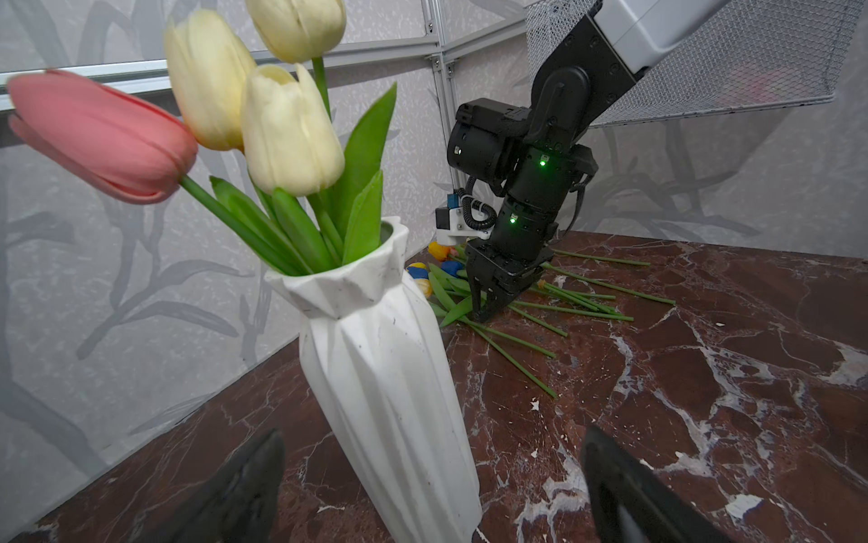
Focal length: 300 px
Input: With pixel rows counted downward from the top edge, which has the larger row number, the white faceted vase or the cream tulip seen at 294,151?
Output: The white faceted vase.
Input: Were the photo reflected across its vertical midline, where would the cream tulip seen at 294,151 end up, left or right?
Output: Right.
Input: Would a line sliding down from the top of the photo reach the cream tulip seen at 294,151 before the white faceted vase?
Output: Yes.
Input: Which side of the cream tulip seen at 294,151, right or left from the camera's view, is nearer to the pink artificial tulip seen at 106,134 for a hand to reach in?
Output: Left.
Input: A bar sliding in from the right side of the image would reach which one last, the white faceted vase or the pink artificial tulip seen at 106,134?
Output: The pink artificial tulip.
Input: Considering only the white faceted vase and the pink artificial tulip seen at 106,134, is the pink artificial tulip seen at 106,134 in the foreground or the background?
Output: The foreground.
